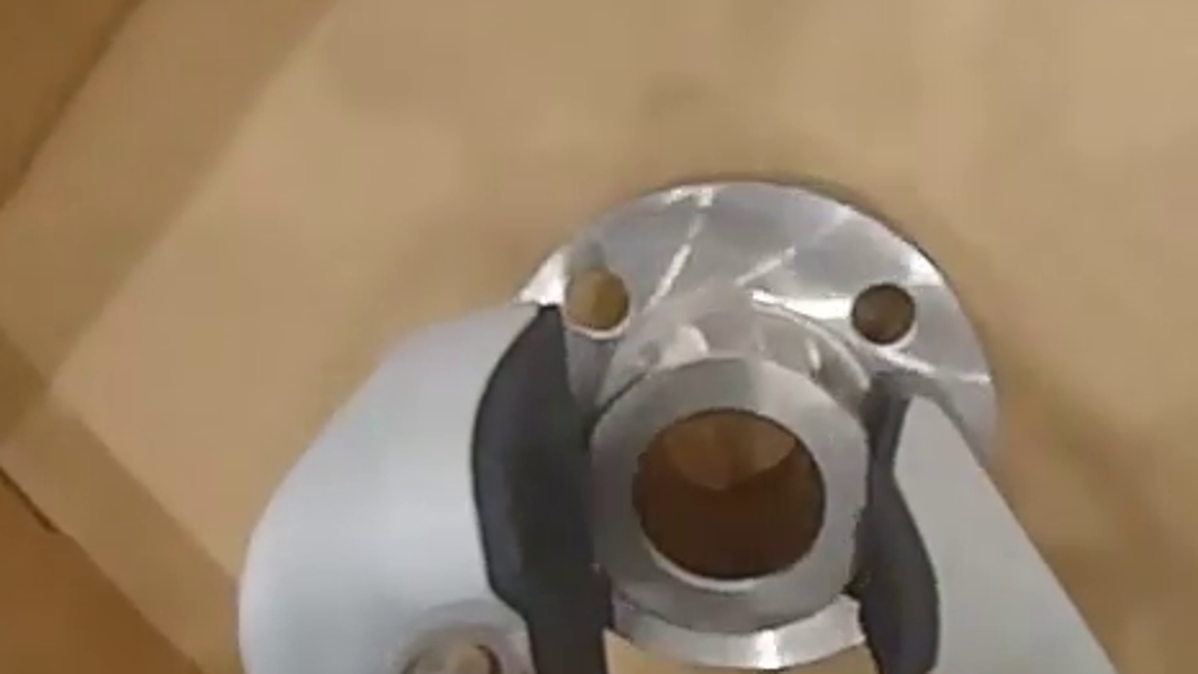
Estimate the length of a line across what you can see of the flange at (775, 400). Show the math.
Physical span ≈ 5.5 cm
Edges: (717, 182), (842, 649)
Span in the image = √((842 − 717)² + (649 − 182)²) = 483 px
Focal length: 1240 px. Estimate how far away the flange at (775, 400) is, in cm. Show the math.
Depth = focal length × physical span / span in the image = 1240 × 5.5 / 483 = 14.1 cm
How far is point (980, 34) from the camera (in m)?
0.133
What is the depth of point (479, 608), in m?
0.104
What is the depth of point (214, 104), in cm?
15.3
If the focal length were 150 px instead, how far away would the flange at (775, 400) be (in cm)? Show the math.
Depth = focal length × physical span / span in the image = 150 × 5.5 / 483 = 1.7 cm
